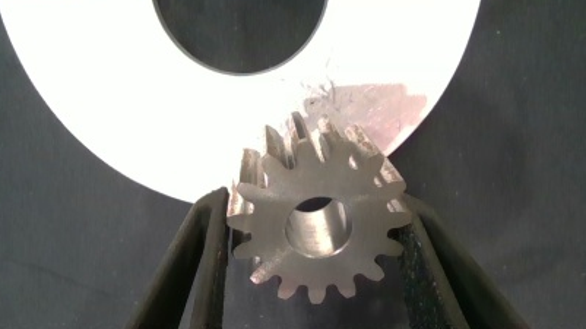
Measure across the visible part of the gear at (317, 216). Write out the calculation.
Real span ≈ 3.9 cm
Endpoints: (298, 287), (341, 132)
Span in the image = sqrt((341 - 298)^2 + (287 - 132)^2) = 161 px
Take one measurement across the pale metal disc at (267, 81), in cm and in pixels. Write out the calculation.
Real span ≈ 12.8 cm
Endpoints: (32, 81), (447, 81)
Span in the image = 447 - 32 = 415 px
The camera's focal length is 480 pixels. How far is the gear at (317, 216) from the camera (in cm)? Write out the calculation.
Distance = focal length * real span / span in the image = 480 * 3.9 / 161 = 11.6 cm
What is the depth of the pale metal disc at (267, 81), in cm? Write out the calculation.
Distance = focal length * real span / span in the image = 480 * 12.8 / 415 = 14.8 cm
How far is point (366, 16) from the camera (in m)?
0.14
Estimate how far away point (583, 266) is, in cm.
18.5
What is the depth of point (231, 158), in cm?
15.5
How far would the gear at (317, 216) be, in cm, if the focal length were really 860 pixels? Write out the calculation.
Distance = focal length * real span / span in the image = 860 * 3.9 / 161 = 20.8 cm
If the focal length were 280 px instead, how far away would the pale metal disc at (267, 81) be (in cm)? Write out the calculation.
Distance = focal length * real span / span in the image = 280 * 12.8 / 415 = 8.6 cm
